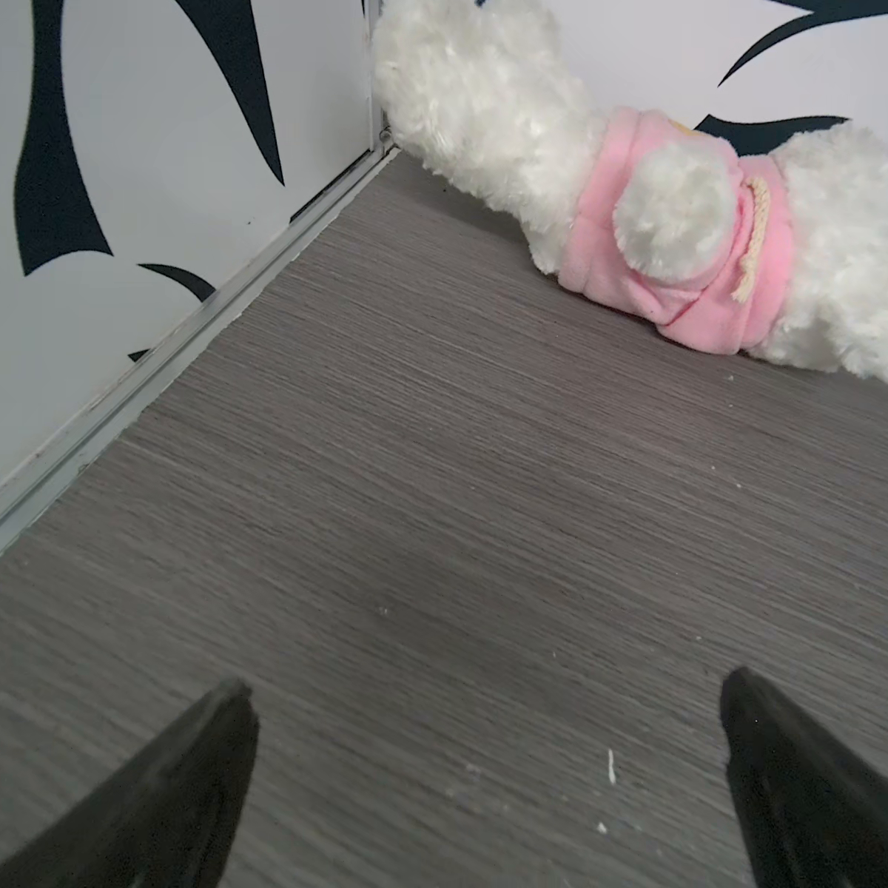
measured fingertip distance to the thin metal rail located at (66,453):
26.8 cm
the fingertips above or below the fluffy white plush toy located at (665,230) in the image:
Below
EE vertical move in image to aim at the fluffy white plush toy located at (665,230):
Up
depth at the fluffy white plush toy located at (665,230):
24.5 cm
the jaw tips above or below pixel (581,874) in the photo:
Above
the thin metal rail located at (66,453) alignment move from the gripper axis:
21.1 cm to the left, 3.7 cm down
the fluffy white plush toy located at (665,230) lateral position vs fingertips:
9.3 cm to the right
